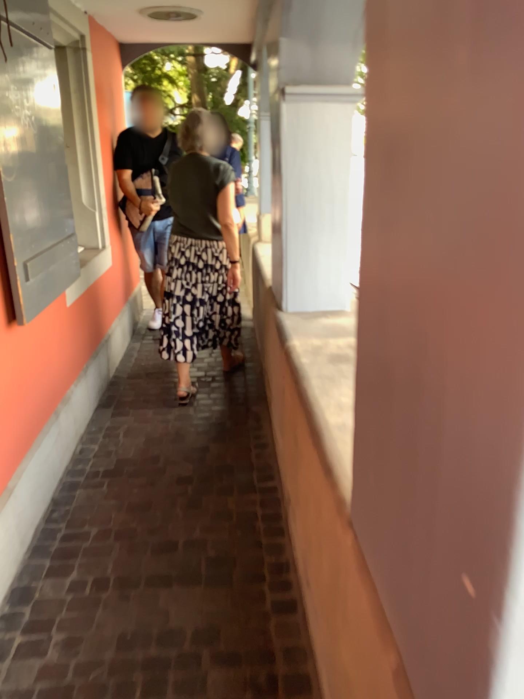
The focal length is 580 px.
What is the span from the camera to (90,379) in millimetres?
3150

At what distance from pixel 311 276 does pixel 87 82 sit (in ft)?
6.53

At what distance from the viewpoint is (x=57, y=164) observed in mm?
2527

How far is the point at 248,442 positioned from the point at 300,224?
113cm

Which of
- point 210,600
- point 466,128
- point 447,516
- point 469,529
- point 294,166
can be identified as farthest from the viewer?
point 294,166

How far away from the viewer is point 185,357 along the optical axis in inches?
134

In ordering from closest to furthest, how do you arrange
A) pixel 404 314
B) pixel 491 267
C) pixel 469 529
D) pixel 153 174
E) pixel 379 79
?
pixel 491 267, pixel 469 529, pixel 404 314, pixel 379 79, pixel 153 174

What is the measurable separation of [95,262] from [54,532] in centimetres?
159

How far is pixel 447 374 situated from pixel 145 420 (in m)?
2.72

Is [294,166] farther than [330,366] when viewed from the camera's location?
Yes

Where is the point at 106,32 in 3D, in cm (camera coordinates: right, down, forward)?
(-106, -211, 394)

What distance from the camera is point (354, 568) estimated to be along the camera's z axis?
1090mm

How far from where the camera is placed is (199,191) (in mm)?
3125

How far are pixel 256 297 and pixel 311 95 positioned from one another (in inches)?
44.2

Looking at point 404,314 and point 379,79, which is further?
point 379,79

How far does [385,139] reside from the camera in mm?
814

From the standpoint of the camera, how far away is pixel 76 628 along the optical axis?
1.80 meters

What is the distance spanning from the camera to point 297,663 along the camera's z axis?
169 cm

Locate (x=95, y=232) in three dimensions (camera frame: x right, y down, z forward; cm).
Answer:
(-96, -64, 334)

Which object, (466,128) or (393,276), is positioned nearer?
(466,128)

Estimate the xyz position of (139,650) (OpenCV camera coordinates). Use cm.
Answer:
(-36, 92, 173)

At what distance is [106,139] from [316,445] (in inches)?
122

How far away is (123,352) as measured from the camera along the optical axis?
4.08 meters
